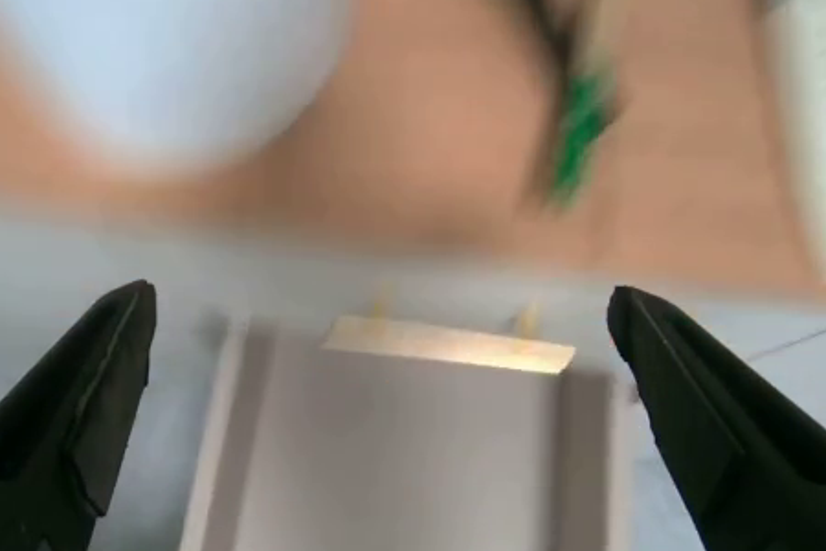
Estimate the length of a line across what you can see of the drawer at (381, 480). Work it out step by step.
True size ≈ 36.8 cm
Endpoints: (195, 477), (629, 484)
Apparent size = √((629 - 195)² + (484 - 477)²) = 434 px
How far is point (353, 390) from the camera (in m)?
0.666
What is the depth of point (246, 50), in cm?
21.9
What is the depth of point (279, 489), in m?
0.639
